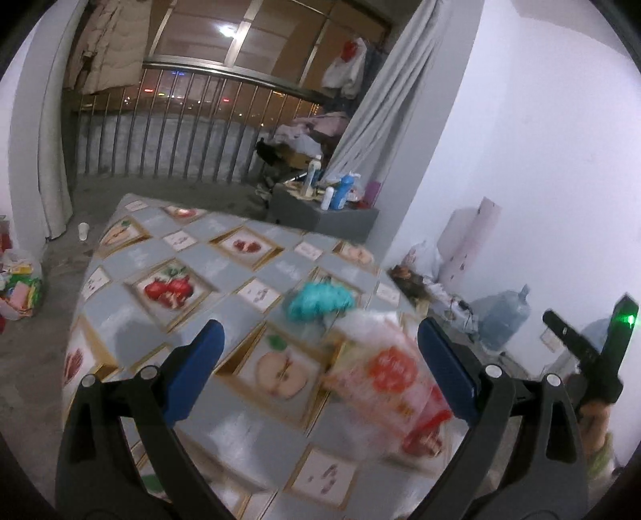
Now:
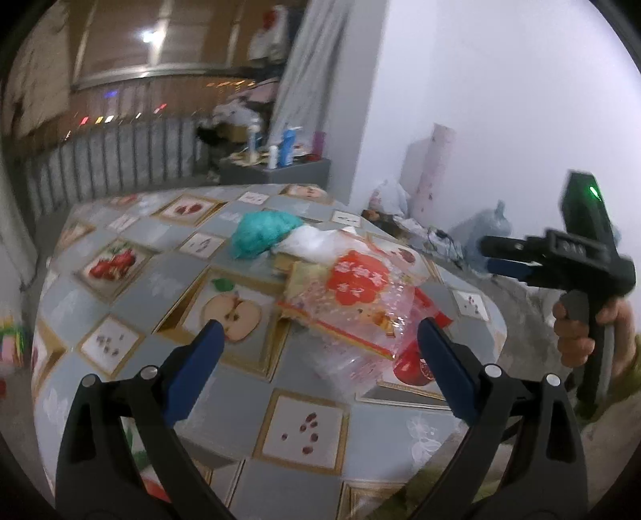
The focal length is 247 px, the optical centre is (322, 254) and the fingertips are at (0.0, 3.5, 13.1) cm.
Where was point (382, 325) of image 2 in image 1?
[402, 413]
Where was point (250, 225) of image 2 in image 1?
[311, 295]
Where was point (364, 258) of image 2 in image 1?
[401, 355]
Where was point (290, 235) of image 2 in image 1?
[344, 315]
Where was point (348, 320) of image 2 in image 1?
[378, 403]
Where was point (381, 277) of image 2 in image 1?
[411, 376]
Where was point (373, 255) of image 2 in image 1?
[408, 352]
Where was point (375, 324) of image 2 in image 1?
[397, 411]
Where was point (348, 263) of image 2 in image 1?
[389, 357]
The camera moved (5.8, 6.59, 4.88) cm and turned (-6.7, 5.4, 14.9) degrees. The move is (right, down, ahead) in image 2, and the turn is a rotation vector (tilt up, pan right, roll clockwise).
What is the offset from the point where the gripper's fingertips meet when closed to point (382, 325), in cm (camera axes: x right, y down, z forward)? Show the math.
Match in image 1: (402, 413)
Lens distortion: too large to triangulate
Depth ≈ 21.7 cm
Right of the camera ≈ 5.5 cm
Down from the camera ≈ 6.6 cm
Offset = (right, down, depth) − fingertips = (5.5, 6.6, 21.7) − (0.0, 3.5, 13.1) = (5.5, 3.1, 8.6) cm
Between the fingers? no
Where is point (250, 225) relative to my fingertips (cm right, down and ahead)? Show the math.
Match in image 1: (311, 295)
Lens distortion: small
Without the rotation = (311, 295) rotated by (6.7, -5.4, -14.9) degrees = (295, 271)
Parallax in y = 271 − 225 = 46 px
Pixels from centre = 271 − 254 = 17 px
Depth = (focal length × move down − pixels from centre × move ahead) / parallax = (247 × 6.59 − 17 × 4.88) / 46 = (1627.73 − 82.96) / 46 = 1544.77 / 46 = 33.6 cm
Right of the camera ≈ -10.1 cm
Down from the camera ≈ -4.1 cm
Offset = (right, down, depth) − fingertips = (-10.1, -4.1, 33.6) − (0.0, 3.5, 13.1) = (-10.1, -7.6, 20.5) cm
Between the fingers? no
